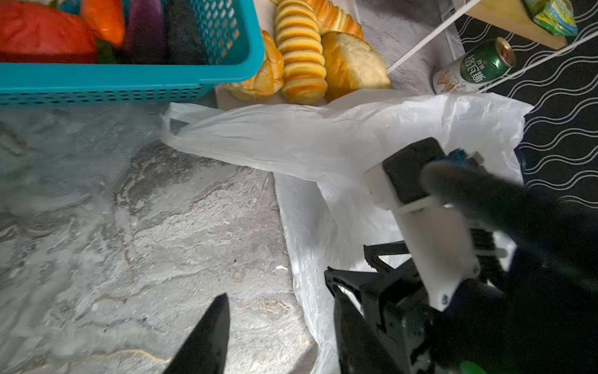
Point 392,56 or point 187,76, which one's closer?
point 187,76
So how far away from us is point 320,228 in this picture, in inches?
12.9
closer to camera: point 67,111 or point 470,349?
point 470,349
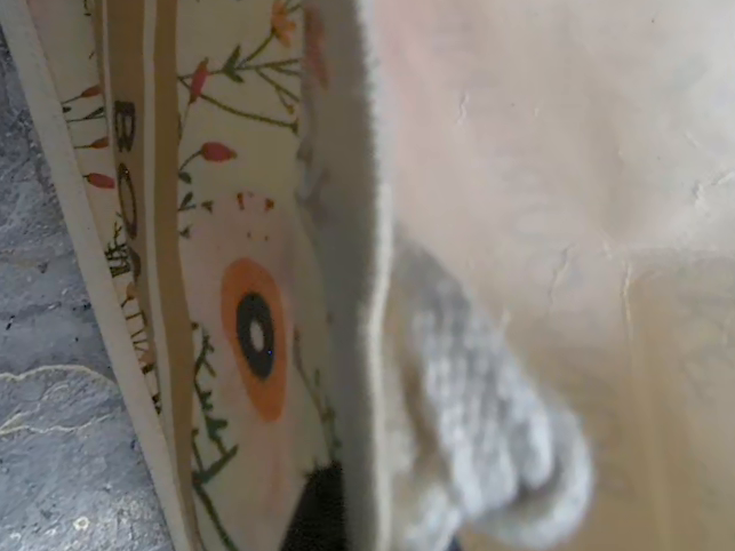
Point 65,272 or point 505,474, which one's closer?
point 505,474
So how far away from us is point 416,470 in this picture, in inches?
3.2
closer to camera: point 144,460 or point 690,278?
point 690,278
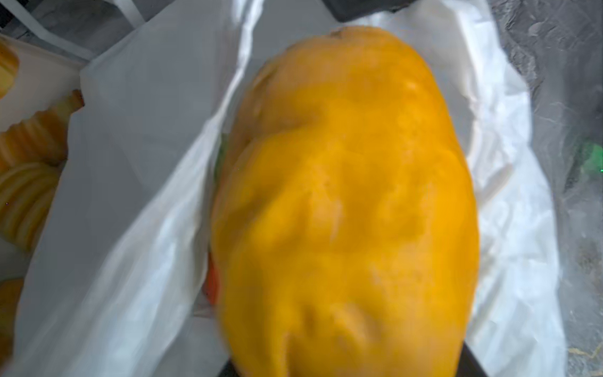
Point 359,3 or point 401,178, which one's closer?
point 401,178
So how far away from us is point 535,33 in this picture, in inches?
16.5
closer to camera: point 589,112 or point 369,207?
point 369,207
